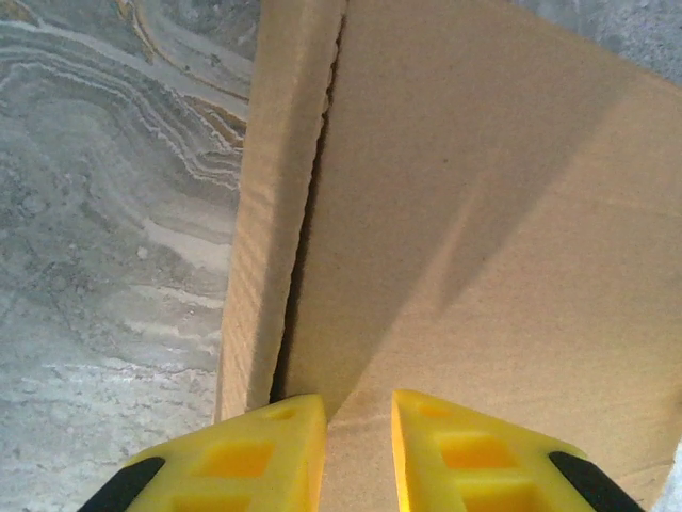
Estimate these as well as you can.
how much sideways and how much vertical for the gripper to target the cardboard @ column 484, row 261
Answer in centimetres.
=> right by 3.5 cm and up by 2.3 cm
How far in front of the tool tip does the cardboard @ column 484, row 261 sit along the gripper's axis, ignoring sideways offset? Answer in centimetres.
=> 3.0 cm
